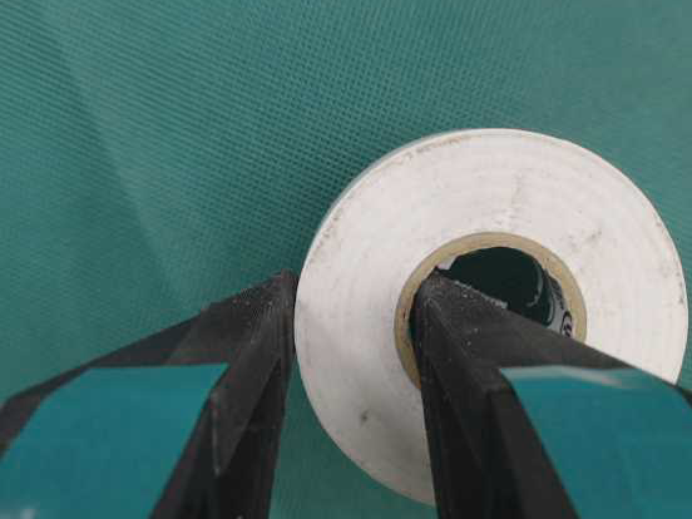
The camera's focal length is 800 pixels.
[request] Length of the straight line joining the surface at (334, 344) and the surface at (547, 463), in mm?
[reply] 71mm
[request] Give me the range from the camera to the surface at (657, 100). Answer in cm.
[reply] 18.3cm
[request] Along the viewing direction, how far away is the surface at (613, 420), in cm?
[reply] 8.1cm
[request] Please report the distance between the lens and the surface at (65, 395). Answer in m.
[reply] 0.085m
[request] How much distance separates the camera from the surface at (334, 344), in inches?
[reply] 5.7in
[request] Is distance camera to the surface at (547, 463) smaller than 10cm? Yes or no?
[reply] Yes
